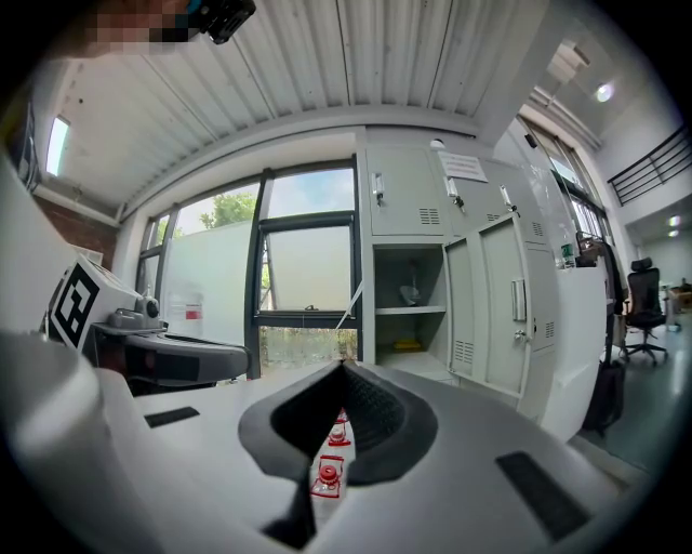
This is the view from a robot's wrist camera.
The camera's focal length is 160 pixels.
distance from camera to pixel x=464, y=303? -> approximately 0.41 metres
distance from camera to pixel x=442, y=212? -> approximately 0.51 metres
distance from camera to pixel x=238, y=291? -> approximately 1.39 metres
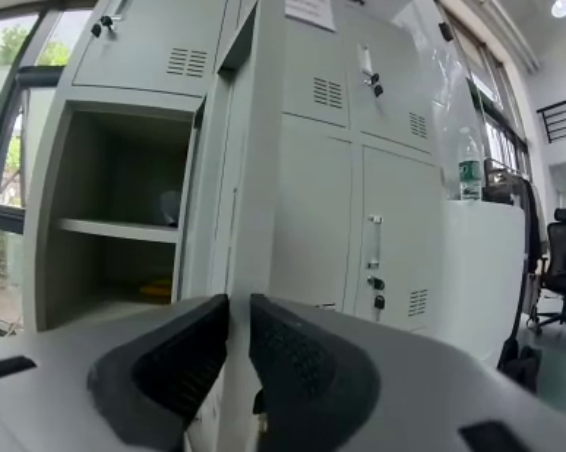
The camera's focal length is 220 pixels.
distance from camera to the locker door near x=250, y=173? -> approximately 0.12 metres
distance from camera to pixel x=410, y=43? -> approximately 0.54 metres
distance from camera to pixel x=322, y=15? -> approximately 0.41 metres
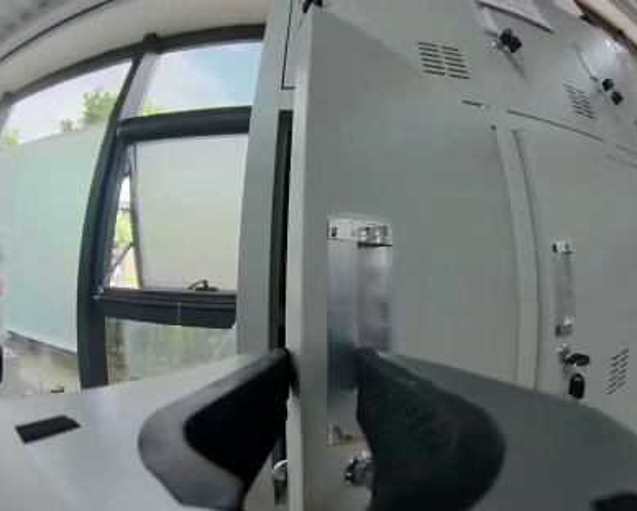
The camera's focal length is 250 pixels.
distance from camera to pixel x=161, y=41? -> approximately 1.04 metres
distance from camera to pixel x=100, y=235? -> approximately 0.91 metres
distance from camera to pixel x=197, y=299? -> approximately 0.92 metres
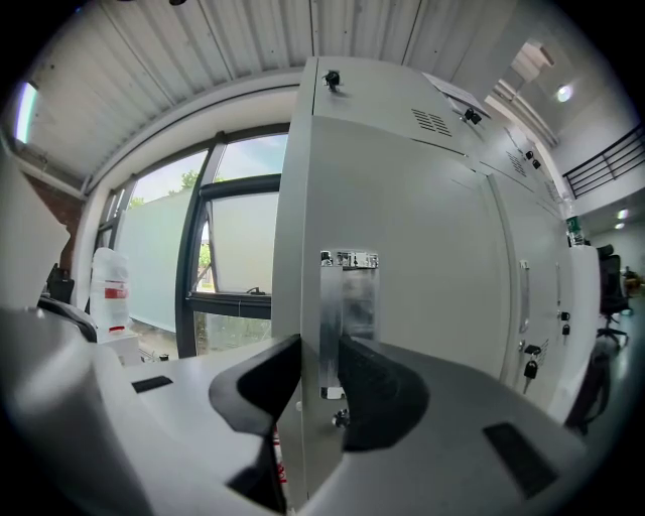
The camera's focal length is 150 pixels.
distance from camera to the shiny metal latch plate near x=347, y=312? -> approximately 0.11 metres
distance from camera to pixel x=246, y=254? -> approximately 1.05 metres
distance from camera to pixel x=205, y=227? -> approximately 1.01 metres
